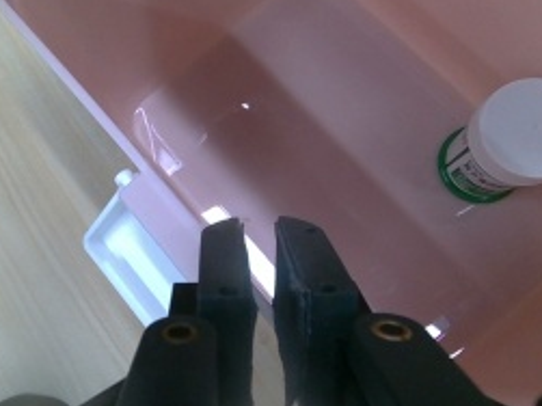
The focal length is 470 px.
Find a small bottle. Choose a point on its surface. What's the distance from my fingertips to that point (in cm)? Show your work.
Where the fingertips would meet: pixel (254, 257), depth ≈ 11.2 cm
Small bottle: pixel (525, 139), depth ≈ 17.8 cm
Forward = object depth − fingertip depth = 17.8 − 11.2 = 6.6 cm
Right of the fingertips ≈ 10.9 cm
Down from the fingertips ≈ -4.1 cm
Straight-line distance = √(forward² + right² + down²) = √(6.6² + 10.9² + (-4.1)²) = 13.4 cm
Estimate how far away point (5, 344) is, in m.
0.248
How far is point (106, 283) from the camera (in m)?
0.247
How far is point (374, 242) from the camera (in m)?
0.232
